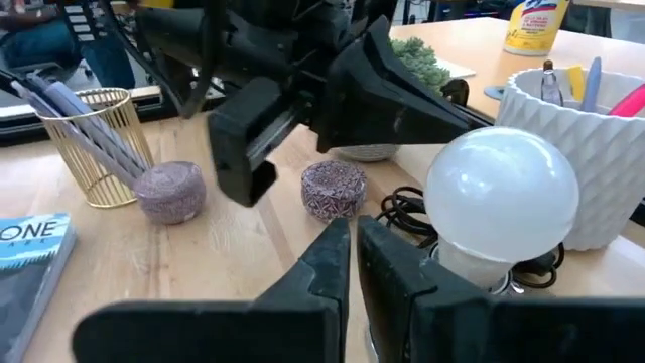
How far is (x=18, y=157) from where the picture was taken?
417 millimetres

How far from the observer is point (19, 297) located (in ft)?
0.748

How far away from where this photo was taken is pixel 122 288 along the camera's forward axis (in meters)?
0.244

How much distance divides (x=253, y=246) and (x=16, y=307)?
0.160 meters

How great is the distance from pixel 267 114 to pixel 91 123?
243 millimetres

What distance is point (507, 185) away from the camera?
96mm

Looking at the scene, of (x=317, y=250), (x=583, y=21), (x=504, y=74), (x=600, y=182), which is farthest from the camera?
(x=583, y=21)

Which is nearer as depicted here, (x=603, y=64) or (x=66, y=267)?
(x=66, y=267)

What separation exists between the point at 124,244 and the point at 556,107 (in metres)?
0.345

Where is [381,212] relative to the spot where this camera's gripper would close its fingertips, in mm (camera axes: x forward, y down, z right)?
(195, 12, 41)

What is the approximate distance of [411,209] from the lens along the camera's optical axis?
0.295 meters

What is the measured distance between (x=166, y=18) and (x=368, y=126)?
120mm

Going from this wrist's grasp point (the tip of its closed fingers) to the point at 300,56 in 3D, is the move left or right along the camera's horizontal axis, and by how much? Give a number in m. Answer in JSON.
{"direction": "left", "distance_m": 0.022}

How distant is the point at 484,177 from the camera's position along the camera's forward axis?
0.099 metres

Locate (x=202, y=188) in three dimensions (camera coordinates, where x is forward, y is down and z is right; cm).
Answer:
(30.9, 0.9, -11.4)

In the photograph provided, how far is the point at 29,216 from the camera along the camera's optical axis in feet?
1.043

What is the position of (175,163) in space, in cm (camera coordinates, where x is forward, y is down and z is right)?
(31.9, -1.4, -14.3)

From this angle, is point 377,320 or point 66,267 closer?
point 377,320

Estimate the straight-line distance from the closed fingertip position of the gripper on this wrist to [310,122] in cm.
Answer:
8.8

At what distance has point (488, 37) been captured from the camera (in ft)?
3.080

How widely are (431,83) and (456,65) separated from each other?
1.474ft

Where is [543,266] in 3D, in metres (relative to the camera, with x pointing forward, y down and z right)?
(0.238, 0.063, 0.157)

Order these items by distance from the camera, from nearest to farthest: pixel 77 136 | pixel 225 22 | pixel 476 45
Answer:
pixel 225 22, pixel 77 136, pixel 476 45

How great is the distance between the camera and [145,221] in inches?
12.08

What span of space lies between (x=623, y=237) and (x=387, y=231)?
300 millimetres

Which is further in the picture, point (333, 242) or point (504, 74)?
point (504, 74)

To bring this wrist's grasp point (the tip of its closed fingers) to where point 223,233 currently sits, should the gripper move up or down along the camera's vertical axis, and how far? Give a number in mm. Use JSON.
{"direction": "down", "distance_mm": 29}
